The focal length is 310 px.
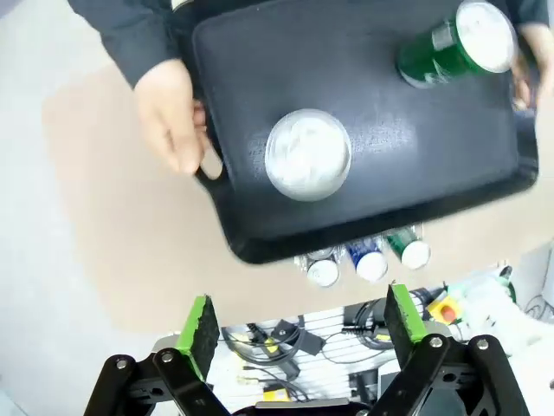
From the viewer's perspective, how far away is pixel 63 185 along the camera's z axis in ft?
1.915

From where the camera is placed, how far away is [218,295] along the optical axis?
0.643 meters

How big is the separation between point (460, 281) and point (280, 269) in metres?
0.554

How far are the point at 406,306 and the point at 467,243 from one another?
23.86 inches

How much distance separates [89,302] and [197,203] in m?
1.404

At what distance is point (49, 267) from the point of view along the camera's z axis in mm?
1460

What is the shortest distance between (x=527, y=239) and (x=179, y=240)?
81.3cm

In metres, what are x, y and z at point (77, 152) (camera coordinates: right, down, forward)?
(-0.421, -0.127, 0.562)

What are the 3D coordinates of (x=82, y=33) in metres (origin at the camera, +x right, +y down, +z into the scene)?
(-0.884, -0.813, 1.064)

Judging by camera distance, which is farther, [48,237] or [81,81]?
[48,237]

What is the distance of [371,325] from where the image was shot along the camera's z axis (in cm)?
80.6

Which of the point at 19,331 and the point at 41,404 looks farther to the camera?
the point at 41,404

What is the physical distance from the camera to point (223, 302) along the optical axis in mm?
648

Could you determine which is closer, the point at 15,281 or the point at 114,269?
the point at 114,269

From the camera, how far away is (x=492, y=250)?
23.72 inches

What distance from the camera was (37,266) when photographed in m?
1.463

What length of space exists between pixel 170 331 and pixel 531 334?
33.78 inches

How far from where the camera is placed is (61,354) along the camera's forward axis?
5.497 ft

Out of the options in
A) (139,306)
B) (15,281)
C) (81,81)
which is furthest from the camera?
(15,281)

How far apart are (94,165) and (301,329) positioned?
646mm

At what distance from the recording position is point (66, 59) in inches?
43.26

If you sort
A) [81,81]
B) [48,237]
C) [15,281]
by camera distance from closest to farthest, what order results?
1. [81,81]
2. [48,237]
3. [15,281]

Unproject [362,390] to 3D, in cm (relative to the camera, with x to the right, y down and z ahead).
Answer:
(27.4, 57.1, 86.8)
